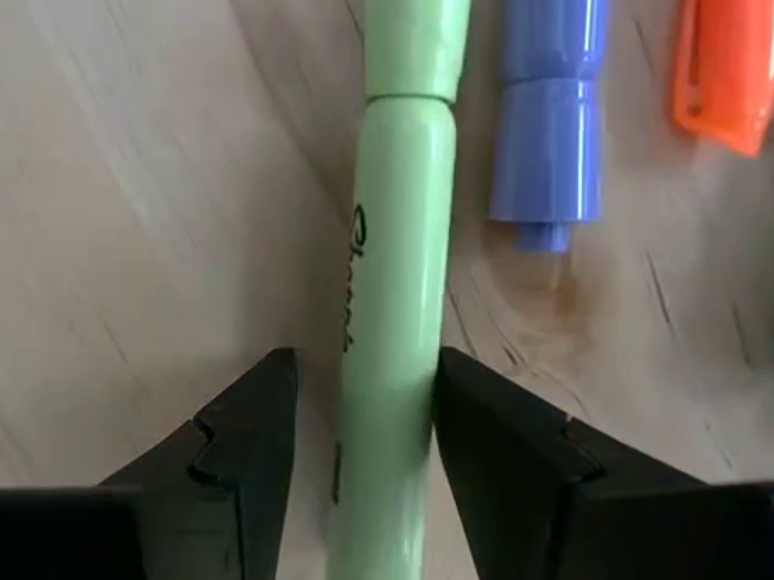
To widen the gap between the orange marker at <735, 16> and the purple marker at <546, 198>, which way in the picture should the orange marker at <735, 16> be slid, right or left?
Answer: Right.
Which side of the orange marker at <735, 16>, right or left, should a spoon go if it must sit between the orange marker at <735, 16> and the purple marker at <546, 198> in the picture?
Answer: Left.
